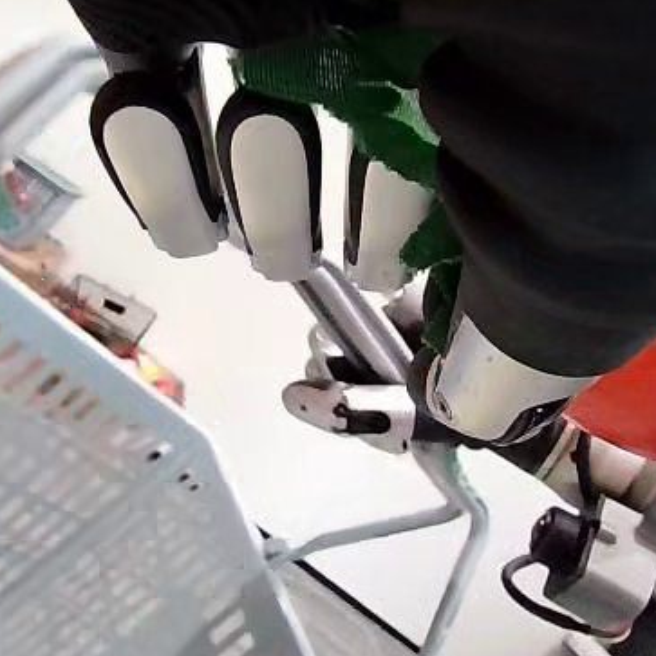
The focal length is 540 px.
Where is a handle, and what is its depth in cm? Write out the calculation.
Location: (268, 138)
Opposite edges: (224, 185), (318, 185)
Apparent size = 318 − 224 = 94 px
True size ≈ 1.8 cm
Depth = focal length × true size / apparent size = 540 × 1.8 / 94 = 10.3 cm
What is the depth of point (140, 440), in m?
0.367
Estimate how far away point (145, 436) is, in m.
0.366
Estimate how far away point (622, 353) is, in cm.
8.3
